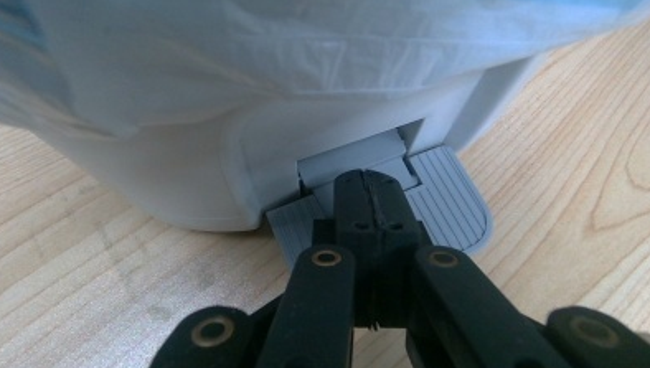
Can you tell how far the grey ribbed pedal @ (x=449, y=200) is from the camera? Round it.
The distance from the camera to the grey ribbed pedal @ (x=449, y=200) is 10 centimetres.
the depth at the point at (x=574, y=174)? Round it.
The point at (x=574, y=174) lies at roughly 13 centimetres from the camera.
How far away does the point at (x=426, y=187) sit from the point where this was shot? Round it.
From the look of it, the point at (x=426, y=187) is 10 centimetres from the camera.
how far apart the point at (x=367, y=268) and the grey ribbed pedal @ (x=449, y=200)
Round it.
The distance of the point at (x=367, y=268) from the grey ribbed pedal @ (x=449, y=200) is about 4 centimetres.
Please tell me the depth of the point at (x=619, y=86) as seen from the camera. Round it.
Relative to the camera, the point at (x=619, y=86) sits at a depth of 15 centimetres.
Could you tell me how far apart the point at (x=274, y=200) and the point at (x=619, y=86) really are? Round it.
The point at (x=619, y=86) lies at a distance from the point at (x=274, y=200) of about 16 centimetres.
